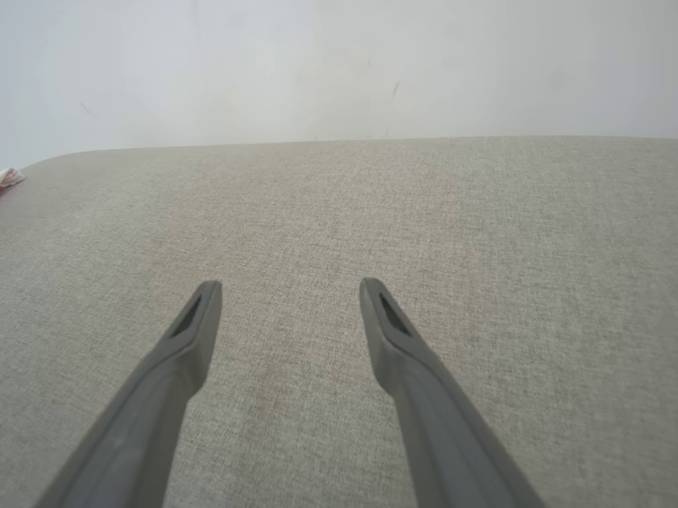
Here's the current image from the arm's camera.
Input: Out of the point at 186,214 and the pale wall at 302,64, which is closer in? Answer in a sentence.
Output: Depth-wise, of the point at 186,214 and the pale wall at 302,64, the nearer is the point at 186,214.
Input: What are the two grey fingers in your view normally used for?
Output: Gripping and holding objects
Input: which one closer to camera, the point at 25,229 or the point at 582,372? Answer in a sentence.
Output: Between the point at 25,229 and the point at 582,372, the lens is nearest to the point at 582,372.
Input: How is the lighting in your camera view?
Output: The lighting is soft and fairly even, with no harsh shadows.
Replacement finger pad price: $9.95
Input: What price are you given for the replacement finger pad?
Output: The replacement finger pad costs $9.95.
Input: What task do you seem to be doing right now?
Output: No clear task is under way, as my gripper is open and empty over a mostly bare surface.
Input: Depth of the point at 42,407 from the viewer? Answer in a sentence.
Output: Along the camera's viewing axis, the point at 42,407 is 13.9 cm out.
